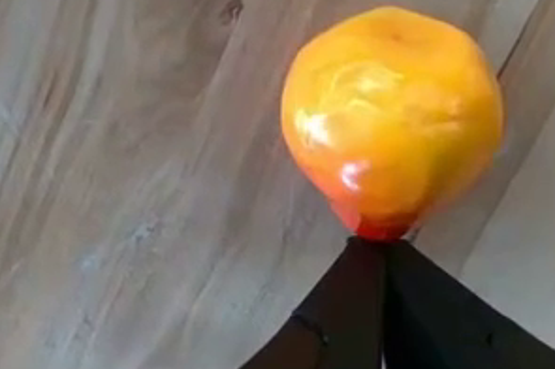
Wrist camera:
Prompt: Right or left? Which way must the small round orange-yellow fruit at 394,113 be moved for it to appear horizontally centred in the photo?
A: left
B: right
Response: A

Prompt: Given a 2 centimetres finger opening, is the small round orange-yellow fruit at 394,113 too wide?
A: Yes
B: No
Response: A

